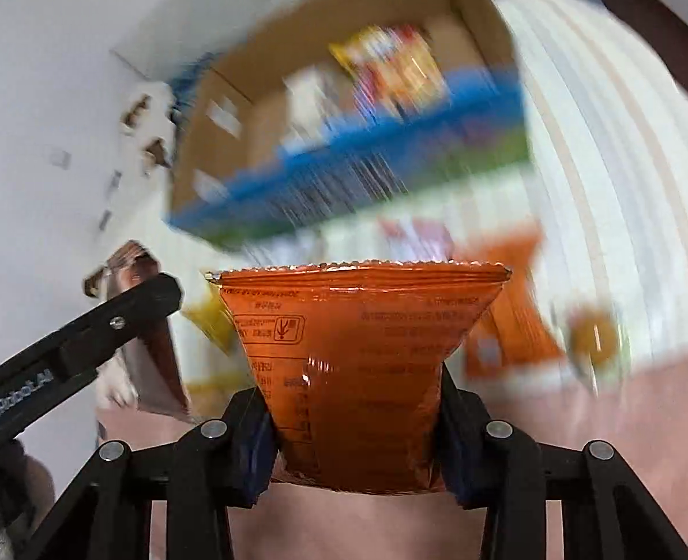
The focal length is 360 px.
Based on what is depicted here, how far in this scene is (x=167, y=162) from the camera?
119.2 centimetres

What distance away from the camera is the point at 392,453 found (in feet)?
0.260

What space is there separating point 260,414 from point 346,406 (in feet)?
0.072

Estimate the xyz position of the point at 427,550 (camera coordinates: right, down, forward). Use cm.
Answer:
(7.1, 23.6, 23.8)

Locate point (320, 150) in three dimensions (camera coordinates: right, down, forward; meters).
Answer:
(-0.017, -0.094, 0.247)

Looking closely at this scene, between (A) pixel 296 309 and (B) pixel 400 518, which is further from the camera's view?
(B) pixel 400 518

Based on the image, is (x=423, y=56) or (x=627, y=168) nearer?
(x=627, y=168)

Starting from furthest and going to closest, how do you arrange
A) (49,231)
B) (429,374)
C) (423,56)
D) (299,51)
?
(49,231) → (299,51) → (423,56) → (429,374)

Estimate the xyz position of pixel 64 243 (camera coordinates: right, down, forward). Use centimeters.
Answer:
(-100.2, -12.0, 97.9)

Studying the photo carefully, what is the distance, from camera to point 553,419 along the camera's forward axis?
0.696ft

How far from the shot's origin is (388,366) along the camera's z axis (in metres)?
0.078

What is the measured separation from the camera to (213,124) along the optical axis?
0.397 meters

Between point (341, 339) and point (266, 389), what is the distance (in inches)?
0.93

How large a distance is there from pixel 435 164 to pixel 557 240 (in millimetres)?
114

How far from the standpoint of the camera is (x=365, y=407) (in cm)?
7.9

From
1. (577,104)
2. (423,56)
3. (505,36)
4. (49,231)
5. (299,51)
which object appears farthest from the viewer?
(49,231)

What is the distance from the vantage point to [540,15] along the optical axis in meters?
0.281

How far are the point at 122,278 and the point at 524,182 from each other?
28.1 cm

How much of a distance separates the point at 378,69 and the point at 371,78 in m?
0.013

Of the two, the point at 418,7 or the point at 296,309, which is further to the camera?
the point at 418,7

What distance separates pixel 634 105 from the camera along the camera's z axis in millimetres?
206

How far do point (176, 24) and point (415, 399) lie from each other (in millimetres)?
1866

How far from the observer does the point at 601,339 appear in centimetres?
20.2
